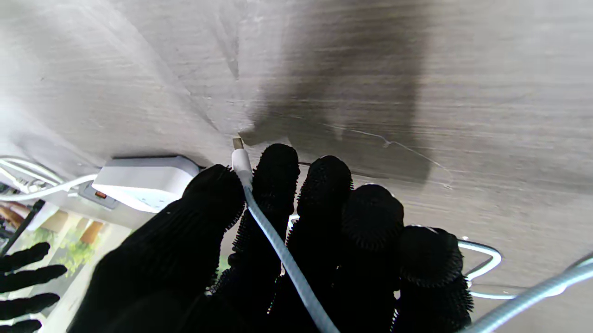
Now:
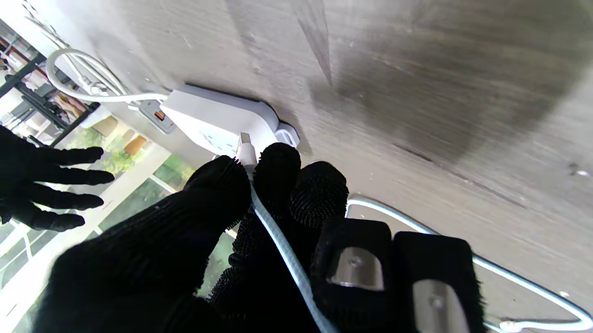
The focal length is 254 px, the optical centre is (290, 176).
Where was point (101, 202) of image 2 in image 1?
[56, 299]
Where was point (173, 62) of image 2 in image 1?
[95, 143]
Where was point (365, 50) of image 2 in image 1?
[221, 98]
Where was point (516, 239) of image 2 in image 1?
[406, 204]
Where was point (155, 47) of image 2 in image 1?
[74, 135]
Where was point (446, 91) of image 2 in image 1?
[284, 112]
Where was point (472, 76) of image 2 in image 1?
[290, 98]
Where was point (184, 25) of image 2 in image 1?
[89, 112]
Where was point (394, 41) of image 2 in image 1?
[233, 88]
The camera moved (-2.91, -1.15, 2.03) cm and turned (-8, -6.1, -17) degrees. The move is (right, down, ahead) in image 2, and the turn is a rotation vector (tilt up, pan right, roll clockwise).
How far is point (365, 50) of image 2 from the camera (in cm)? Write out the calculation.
Match in image 1: (221, 98)
Lens distortion: small
With the camera's turn undone = (221, 98) rotated by (8, 6.1, 17) degrees = (278, 46)
Shift in x = 278 - 365 = -87 px
Pixels from centre = 278 - 290 = -12 px
Depth = (focal length * move right - pixels from centre * move ahead) / shift = (254 * (-2.91) - (-12) * 2.03) / (-87) = (-739.14 - (-24.36)) / (-87) = -714.78 / (-87) = 8.2 cm
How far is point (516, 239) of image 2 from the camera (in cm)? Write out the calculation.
Match in image 1: (406, 204)
Lens distortion: small
With the camera's turn undone = (406, 204) rotated by (8, 6.1, 17) degrees = (429, 207)
Shift in x = 429 - 516 = -87 px
Pixels from centre = 429 - 290 = 139 px
Depth = (focal length * move right - pixels from centre * move ahead) / shift = (254 * (-2.91) - 139 * 2.03) / (-87) = (-739.14 - 282.17) / (-87) = -1021.31 / (-87) = 11.7 cm
